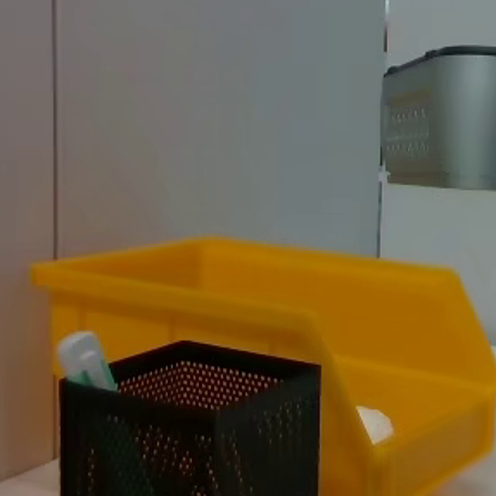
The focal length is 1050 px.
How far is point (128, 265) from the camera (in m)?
0.605
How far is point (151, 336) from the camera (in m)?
0.524
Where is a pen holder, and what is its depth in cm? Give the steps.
Location: (190, 465)
Endpoints: (61, 479), (317, 479)
Size in the image = 317 - 61 = 256 px
Physical size ≈ 9.6 cm
Depth = focal length · physical size / size in the image = 1050 · 9.6 / 256 = 39.4 cm
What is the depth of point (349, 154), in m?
0.897
